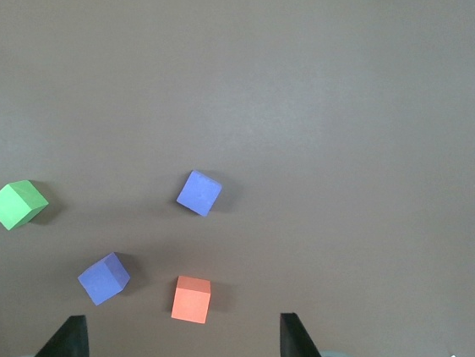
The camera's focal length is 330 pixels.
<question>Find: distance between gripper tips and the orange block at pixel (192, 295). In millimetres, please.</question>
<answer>439mm.</answer>
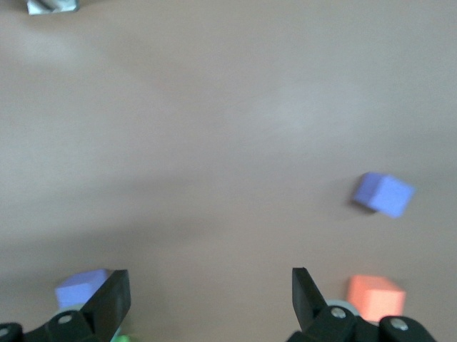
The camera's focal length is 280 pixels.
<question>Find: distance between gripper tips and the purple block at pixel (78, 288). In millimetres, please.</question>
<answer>427mm.</answer>
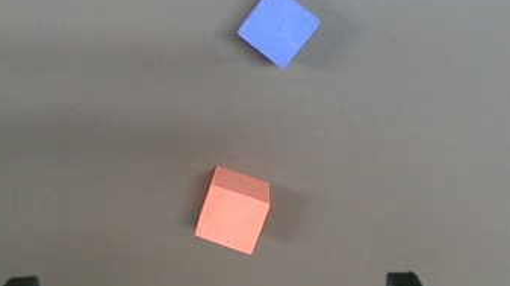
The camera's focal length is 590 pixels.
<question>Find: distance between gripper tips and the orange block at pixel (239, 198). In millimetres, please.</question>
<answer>441mm.</answer>
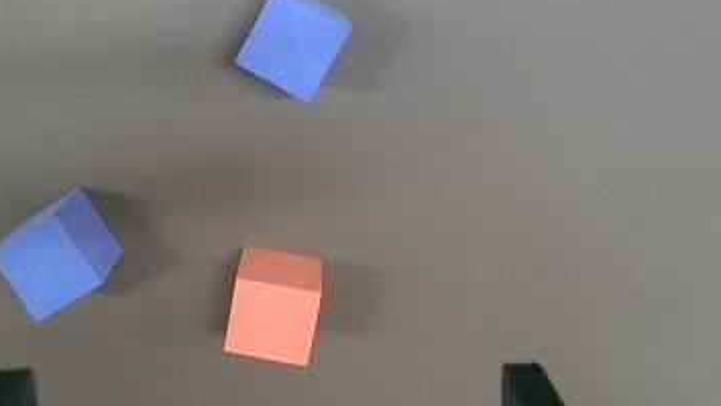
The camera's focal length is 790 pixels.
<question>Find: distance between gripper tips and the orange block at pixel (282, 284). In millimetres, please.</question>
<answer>414mm.</answer>
